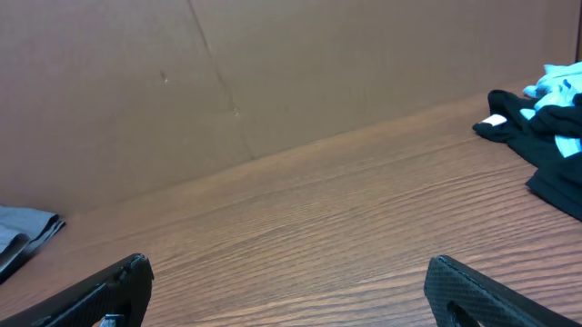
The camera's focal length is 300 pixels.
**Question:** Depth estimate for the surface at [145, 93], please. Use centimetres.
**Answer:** It's roughly 57.0 centimetres from the lens.

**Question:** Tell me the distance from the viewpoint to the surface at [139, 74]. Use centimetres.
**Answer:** 55.2 centimetres or so.

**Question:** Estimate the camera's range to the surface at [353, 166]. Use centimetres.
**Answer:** Its depth is about 49.2 centimetres.

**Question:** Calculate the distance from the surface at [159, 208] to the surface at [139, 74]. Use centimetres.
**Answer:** About 26.2 centimetres.

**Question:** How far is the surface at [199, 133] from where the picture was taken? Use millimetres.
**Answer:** Around 613 millimetres.

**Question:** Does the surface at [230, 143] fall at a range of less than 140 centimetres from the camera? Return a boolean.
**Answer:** True

